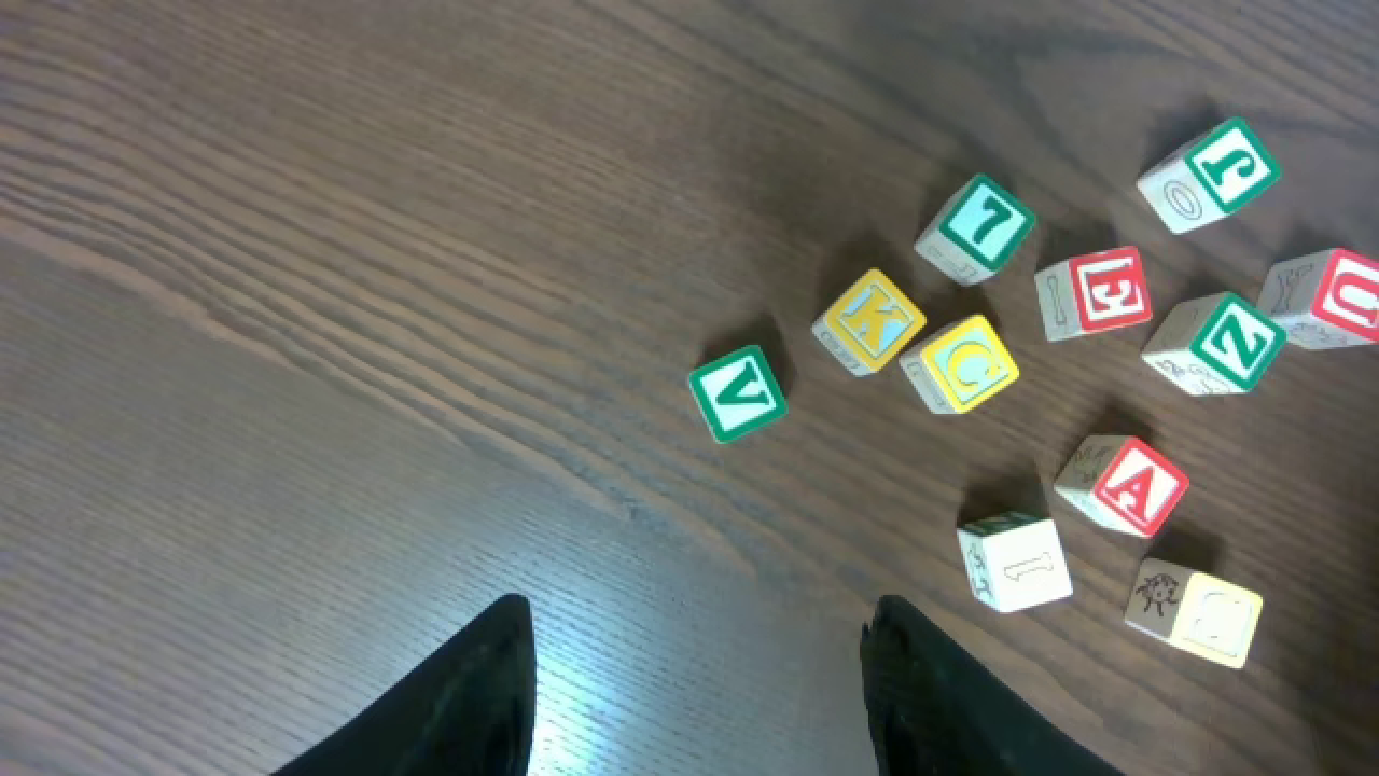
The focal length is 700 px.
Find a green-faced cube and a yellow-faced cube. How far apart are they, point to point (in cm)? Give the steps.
Green-faced cube: pixel (1214, 348), depth ≈ 27.1 cm
Yellow-faced cube: pixel (869, 324), depth ≈ 27.1 cm
Gap in the image plane ≈ 13.6 cm
Depth gap = 27.1 - 27.1 = 0.0 cm
Straight-line distance = sqrt(gap in the image plane^2 + depth gap^2) = sqrt(13.6^2 + 0.0^2) = 13.6 cm
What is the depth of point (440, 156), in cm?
30.5
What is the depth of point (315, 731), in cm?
29.2
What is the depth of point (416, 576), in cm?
29.5
